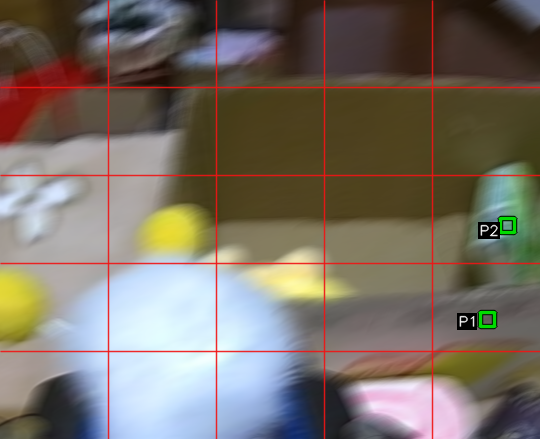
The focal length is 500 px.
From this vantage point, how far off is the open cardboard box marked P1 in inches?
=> 7.4 inches.
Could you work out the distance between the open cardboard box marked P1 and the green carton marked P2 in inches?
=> 3.8 inches.
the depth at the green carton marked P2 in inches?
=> 10.4 inches.
